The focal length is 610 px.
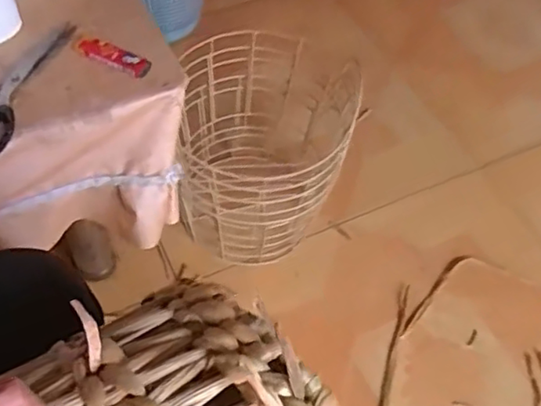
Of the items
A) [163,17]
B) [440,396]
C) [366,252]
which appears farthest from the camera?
[163,17]

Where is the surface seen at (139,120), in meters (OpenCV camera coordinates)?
(-0.130, -0.082, 0.599)

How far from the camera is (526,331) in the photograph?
950 millimetres

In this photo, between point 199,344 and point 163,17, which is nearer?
point 199,344

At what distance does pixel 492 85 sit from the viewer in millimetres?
1274

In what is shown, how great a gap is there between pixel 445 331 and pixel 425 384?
91mm

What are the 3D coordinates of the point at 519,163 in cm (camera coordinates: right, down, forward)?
(45.9, -7.3, 113.9)

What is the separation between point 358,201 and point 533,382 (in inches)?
14.92

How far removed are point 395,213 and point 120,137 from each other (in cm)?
58.1

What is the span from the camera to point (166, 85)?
0.590 meters

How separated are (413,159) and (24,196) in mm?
725

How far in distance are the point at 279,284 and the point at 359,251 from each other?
147 mm

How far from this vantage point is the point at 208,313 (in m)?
0.337

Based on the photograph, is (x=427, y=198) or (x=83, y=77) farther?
(x=427, y=198)

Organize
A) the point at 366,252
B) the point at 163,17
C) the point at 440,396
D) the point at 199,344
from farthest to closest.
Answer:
the point at 163,17
the point at 366,252
the point at 440,396
the point at 199,344

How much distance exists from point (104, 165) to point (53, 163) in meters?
0.056

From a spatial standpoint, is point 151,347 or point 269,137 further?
point 269,137

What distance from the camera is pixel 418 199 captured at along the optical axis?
1.067 metres

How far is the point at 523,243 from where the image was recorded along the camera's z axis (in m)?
1.041

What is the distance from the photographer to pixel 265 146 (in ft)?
3.523

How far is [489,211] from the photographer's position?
1064 millimetres

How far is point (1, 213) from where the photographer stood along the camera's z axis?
61.7cm

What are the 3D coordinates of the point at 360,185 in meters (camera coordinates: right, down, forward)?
(0.157, -0.031, 1.073)
